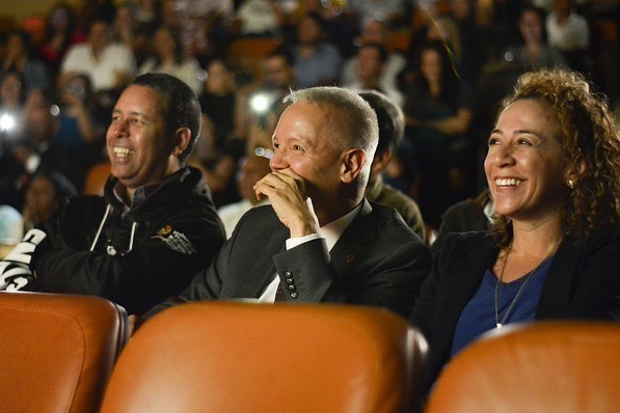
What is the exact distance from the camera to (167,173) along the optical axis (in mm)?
2130

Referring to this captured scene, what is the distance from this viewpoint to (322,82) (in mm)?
4512

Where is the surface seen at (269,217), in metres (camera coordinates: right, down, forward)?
(-0.08, 0.02, 1.79)

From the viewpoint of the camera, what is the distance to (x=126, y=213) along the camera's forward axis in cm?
206

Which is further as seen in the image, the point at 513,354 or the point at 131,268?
the point at 131,268

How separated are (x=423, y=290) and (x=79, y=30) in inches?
205

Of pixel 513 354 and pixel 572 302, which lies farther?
pixel 572 302

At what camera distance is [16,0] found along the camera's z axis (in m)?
7.70

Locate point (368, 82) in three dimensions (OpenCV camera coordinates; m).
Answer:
(0.28, -0.59, 4.19)

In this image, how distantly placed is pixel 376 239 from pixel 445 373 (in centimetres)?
81

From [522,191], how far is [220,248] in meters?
0.75

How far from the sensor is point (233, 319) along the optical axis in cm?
100

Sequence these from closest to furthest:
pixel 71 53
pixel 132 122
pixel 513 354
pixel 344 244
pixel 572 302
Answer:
pixel 513 354 < pixel 572 302 < pixel 344 244 < pixel 132 122 < pixel 71 53

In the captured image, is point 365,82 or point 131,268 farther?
point 365,82

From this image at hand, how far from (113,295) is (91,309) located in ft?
2.48

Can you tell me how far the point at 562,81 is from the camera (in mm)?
1571

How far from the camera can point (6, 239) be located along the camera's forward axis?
328 centimetres

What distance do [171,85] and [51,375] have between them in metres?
1.15

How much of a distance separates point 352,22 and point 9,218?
2676mm

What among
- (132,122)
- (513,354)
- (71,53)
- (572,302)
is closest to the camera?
(513,354)

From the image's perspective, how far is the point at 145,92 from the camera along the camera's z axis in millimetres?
2105

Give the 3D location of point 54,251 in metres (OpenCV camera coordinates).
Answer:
(-0.58, 0.10, 2.00)

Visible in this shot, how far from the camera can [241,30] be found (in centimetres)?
593
